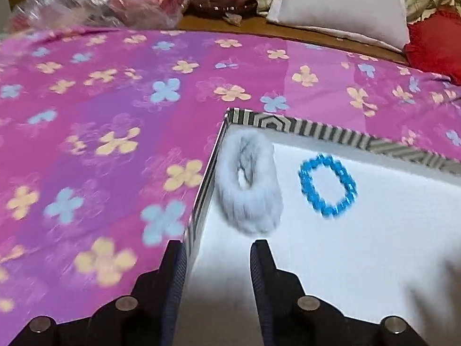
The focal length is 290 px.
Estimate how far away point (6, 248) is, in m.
0.204
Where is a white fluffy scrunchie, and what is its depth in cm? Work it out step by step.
Location: (246, 182)
Endpoints: (216, 187), (277, 177)
Size in pixels = √((277 - 216)² + (187 - 177)²) = 62 px
Real size ≈ 4.6 cm
Distance from the camera = focal length × real size / size in pixels = 290 × 4.6 / 62 = 21.5 cm
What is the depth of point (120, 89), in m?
0.362
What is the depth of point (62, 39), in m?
0.488
